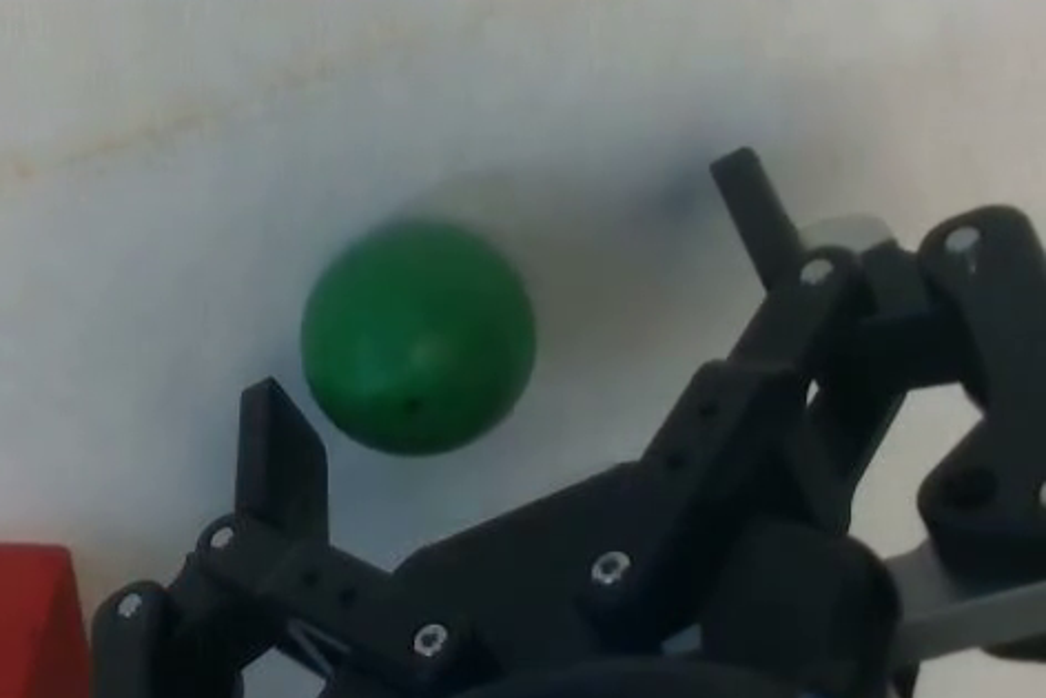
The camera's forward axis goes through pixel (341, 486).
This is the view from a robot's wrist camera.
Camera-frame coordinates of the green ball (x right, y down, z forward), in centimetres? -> (1.3, -2.6, 23.2)
